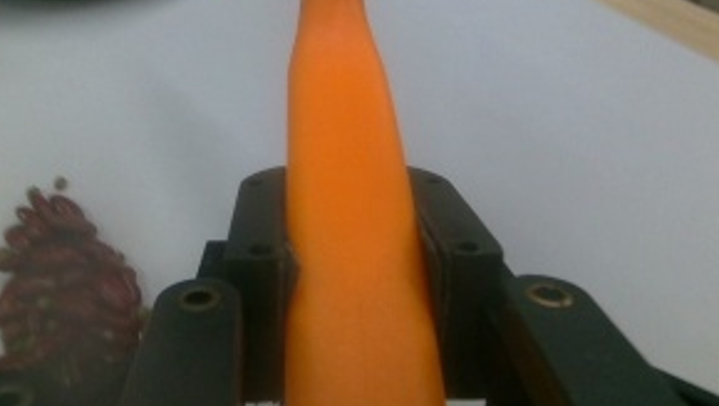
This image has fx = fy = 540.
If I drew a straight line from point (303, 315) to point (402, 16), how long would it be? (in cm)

25.1 cm

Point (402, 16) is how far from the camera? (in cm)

29.4 cm

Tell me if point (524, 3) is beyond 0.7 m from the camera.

No

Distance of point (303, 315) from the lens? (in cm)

7.5 cm

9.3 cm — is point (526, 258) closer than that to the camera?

No

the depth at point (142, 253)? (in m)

0.175 m

